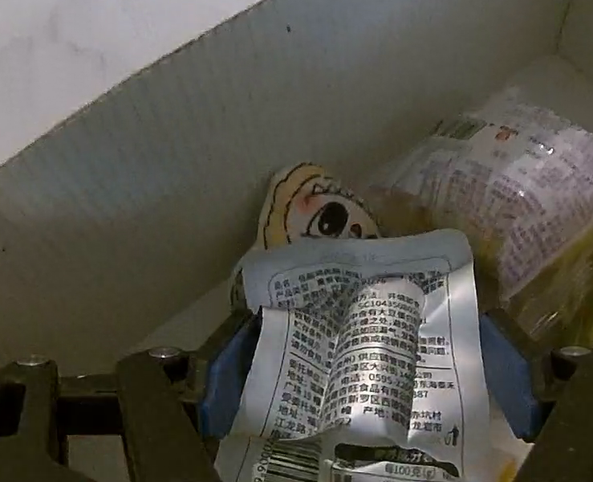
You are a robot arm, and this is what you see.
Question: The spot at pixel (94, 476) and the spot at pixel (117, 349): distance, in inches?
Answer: 1.9

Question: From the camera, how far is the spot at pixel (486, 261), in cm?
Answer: 17.4

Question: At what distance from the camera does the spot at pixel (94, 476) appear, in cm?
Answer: 19.6

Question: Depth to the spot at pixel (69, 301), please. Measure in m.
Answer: 0.177

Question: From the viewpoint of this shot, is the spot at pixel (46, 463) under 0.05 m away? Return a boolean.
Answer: false

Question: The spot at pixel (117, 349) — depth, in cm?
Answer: 21.3

